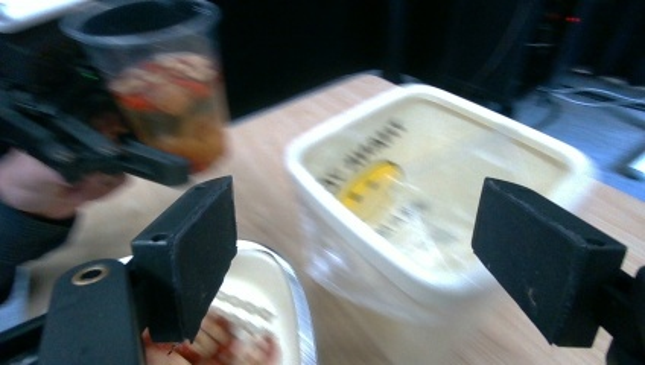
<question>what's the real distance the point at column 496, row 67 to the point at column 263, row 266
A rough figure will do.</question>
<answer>About 1520 millimeters</answer>
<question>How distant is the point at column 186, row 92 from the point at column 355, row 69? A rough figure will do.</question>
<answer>About 1557 millimeters</answer>
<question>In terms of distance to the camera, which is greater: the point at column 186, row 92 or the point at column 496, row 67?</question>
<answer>The point at column 496, row 67</answer>
